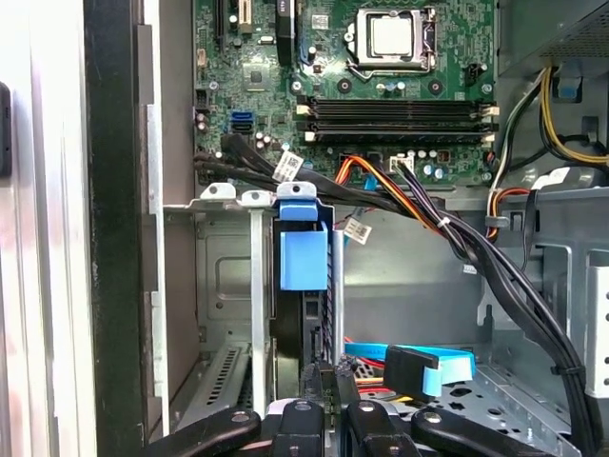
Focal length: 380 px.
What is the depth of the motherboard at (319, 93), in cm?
30.8
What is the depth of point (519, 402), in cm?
24.3
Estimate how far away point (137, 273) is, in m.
0.147
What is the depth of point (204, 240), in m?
0.316
